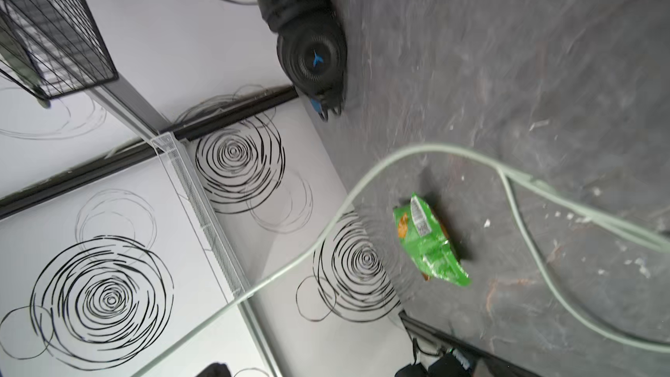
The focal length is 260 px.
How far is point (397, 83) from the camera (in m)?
0.327
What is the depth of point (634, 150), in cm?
15.1
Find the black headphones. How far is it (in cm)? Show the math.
Location: (297, 13)
Opposite edges: (279, 61), (344, 36)
Span in the image = sqrt((344 - 279)**2 + (61 - 36)**2) = 70 px
True span ~ 10.0 cm
Depth = focal length * true span / span in the image = 260 * 10.0 / 70 = 37.1 cm
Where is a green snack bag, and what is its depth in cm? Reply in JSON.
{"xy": [424, 239], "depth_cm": 34.6}
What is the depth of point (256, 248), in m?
0.765
